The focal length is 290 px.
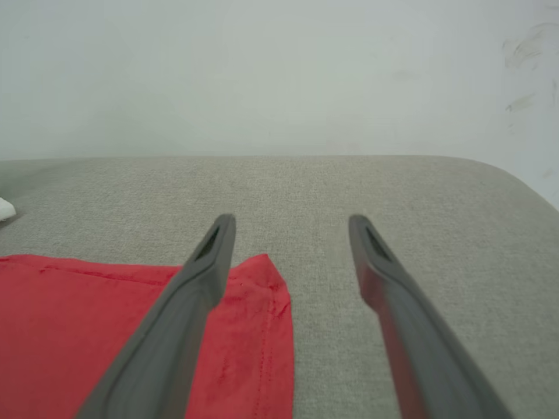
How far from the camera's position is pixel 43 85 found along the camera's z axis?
0.527 m

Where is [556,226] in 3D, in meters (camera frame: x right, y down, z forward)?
(0.260, 0.016, 0.252)

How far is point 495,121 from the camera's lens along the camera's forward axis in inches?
19.07

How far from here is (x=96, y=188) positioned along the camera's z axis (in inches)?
12.72

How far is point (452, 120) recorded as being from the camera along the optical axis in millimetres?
491

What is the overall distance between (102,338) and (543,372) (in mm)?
259

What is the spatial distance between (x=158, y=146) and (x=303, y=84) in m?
0.312

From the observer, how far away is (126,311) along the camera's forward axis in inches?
7.30

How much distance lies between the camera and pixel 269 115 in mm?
520

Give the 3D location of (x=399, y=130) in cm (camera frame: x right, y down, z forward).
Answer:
(21.8, -14.6, 51.1)

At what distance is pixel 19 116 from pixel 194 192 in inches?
21.48

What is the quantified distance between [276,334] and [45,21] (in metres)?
0.625

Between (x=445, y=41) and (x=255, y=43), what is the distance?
297mm

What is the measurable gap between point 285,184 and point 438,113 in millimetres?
355

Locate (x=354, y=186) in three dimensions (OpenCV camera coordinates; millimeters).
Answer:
(80, -25, 303)

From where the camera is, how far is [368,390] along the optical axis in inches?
5.86

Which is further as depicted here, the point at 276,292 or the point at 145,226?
the point at 145,226

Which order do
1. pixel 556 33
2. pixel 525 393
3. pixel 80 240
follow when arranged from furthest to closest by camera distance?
1. pixel 556 33
2. pixel 80 240
3. pixel 525 393

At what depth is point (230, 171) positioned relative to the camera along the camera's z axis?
347mm

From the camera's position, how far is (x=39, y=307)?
7.58 inches

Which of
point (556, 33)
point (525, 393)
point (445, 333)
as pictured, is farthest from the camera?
point (556, 33)

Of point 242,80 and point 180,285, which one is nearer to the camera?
point 180,285
